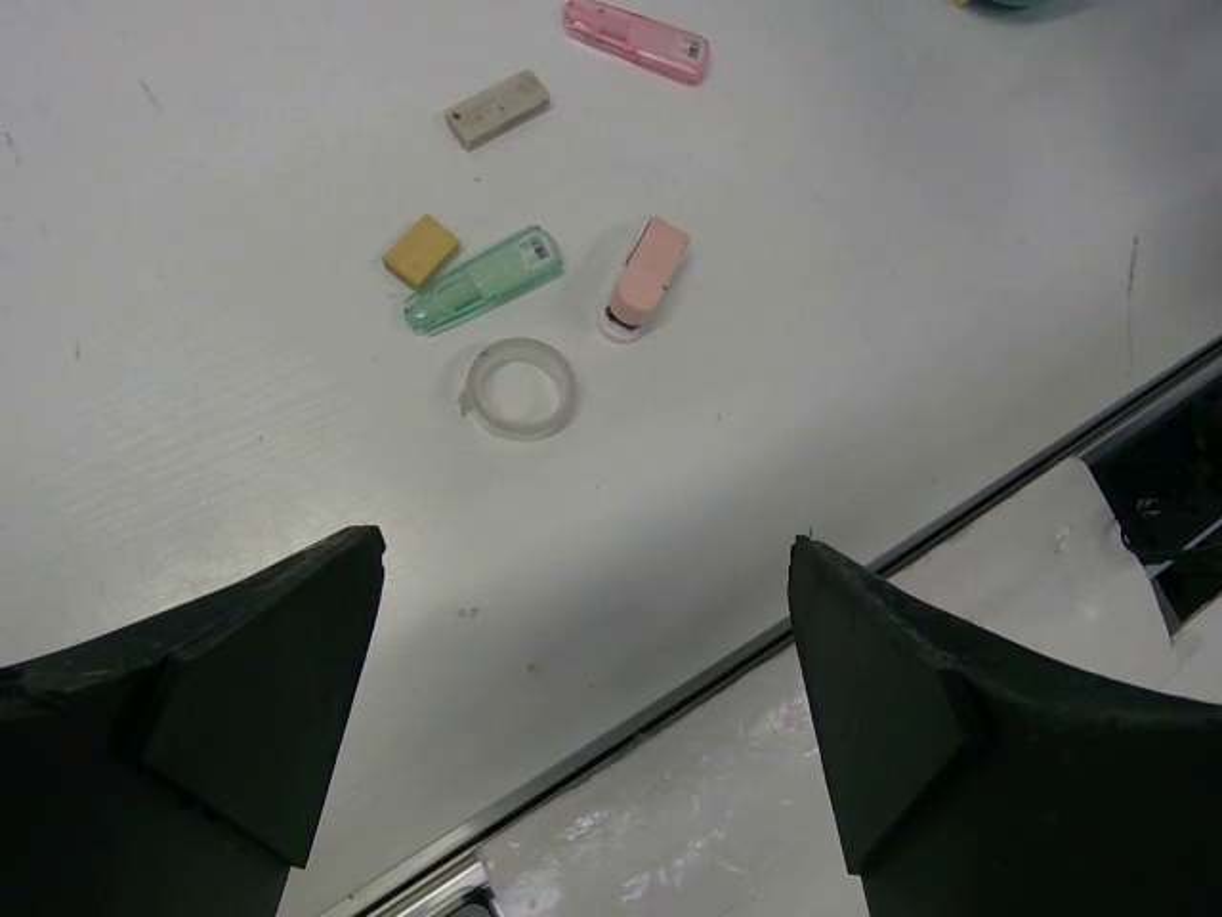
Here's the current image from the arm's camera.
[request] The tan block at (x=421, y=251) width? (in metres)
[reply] 0.025 metres
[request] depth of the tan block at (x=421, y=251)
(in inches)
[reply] 14.4 inches
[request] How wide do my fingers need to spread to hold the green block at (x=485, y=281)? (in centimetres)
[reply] 2.6 centimetres
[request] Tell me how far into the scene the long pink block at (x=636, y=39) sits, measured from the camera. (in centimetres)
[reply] 41.5 centimetres
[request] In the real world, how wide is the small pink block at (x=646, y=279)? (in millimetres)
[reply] 24 millimetres
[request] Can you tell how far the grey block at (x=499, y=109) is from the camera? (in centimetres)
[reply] 39.0 centimetres
